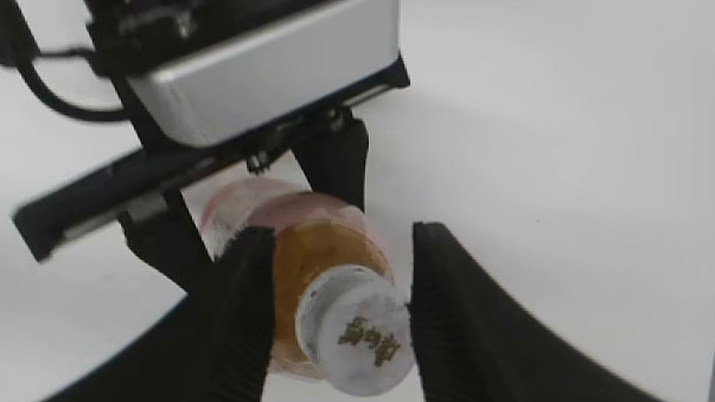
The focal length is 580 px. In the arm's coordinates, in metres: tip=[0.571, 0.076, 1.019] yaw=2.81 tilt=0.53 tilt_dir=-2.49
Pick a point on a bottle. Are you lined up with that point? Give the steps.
Bottle: pixel (343, 319)
Going straight down, the gripper lands at: (266, 222)
Offset right in the picture ≈ 0.007 m
Offset up in the picture ≈ -0.017 m
Picture right, in the arm's axes = (cos(yaw), sin(yaw)) = (cos(2.81), sin(2.81)) = (-0.946, 0.326)
Picture up, in the arm's axes = (-sin(yaw), cos(yaw)) = (-0.326, -0.946)
Move = offset right · picture right + offset up · picture up = 0.007 · (-0.946, 0.326) + (-0.017) · (-0.326, -0.946) = (-0.001, 0.018) m
Target = tip + move = (0.571, 0.076) + (-0.001, 0.018) = (0.570, 0.094) m
Distance to move = √((-0.001)² + 0.018²) = 0.018 m
Lined up (within 0.02 m)? 0.018 < 0.02, so yes
